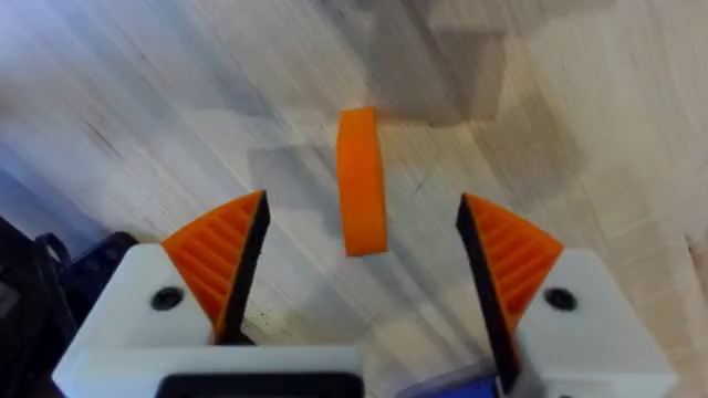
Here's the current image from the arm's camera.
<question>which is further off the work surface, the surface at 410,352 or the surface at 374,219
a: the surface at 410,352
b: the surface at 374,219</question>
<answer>b: the surface at 374,219</answer>
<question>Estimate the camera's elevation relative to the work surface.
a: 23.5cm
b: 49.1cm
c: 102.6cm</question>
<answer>a: 23.5cm</answer>
